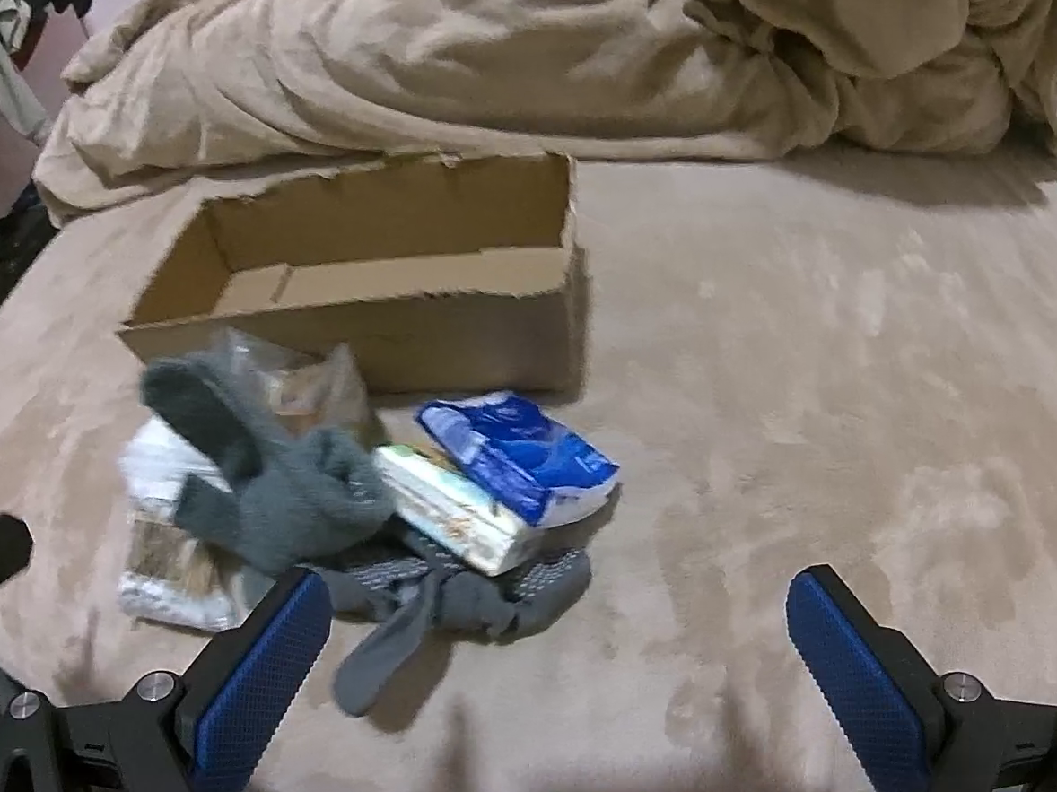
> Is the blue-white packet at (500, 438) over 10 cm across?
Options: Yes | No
No
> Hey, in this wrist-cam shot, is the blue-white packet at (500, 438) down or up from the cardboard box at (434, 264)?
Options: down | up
down
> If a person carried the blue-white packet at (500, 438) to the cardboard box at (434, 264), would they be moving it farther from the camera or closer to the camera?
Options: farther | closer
farther
